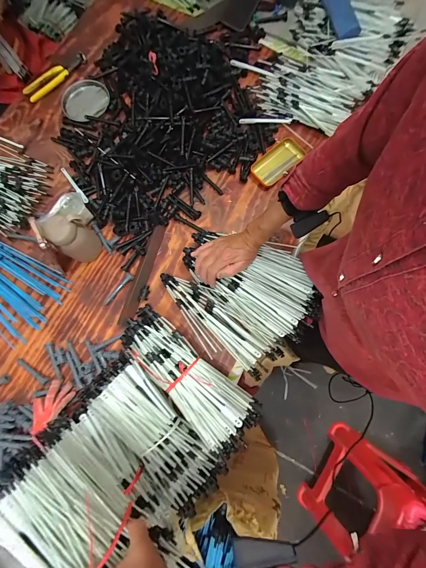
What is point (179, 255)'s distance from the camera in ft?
2.246

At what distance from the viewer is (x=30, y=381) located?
2.113 ft

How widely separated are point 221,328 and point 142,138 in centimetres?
54.1

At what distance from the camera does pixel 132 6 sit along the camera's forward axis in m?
0.938

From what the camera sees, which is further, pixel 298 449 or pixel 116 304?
pixel 298 449

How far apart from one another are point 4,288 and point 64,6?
1.873 metres

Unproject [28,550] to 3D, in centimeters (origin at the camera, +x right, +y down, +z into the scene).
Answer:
(-22.2, 32.0, 31.7)

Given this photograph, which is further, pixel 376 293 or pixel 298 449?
pixel 298 449

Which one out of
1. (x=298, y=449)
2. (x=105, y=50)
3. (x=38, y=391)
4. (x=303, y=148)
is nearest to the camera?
(x=38, y=391)

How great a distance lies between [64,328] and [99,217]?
0.978ft

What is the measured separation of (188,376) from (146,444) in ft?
0.512

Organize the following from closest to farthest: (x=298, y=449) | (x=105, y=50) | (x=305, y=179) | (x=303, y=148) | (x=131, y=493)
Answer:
(x=305, y=179) < (x=131, y=493) < (x=303, y=148) < (x=105, y=50) < (x=298, y=449)

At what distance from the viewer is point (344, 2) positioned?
0.836m

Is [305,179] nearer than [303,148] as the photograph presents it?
Yes

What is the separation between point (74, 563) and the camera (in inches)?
12.62

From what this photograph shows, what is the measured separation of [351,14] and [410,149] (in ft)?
3.199

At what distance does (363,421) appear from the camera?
1.329 meters

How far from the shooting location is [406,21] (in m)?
0.788

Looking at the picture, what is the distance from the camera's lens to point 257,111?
2.497 feet

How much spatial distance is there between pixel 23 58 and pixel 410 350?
1.593m

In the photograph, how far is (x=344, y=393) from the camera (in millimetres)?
1308

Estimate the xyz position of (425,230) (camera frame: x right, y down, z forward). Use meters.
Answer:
(0.152, -0.038, 0.188)

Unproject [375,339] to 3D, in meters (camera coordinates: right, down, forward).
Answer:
(0.162, 0.055, 0.264)
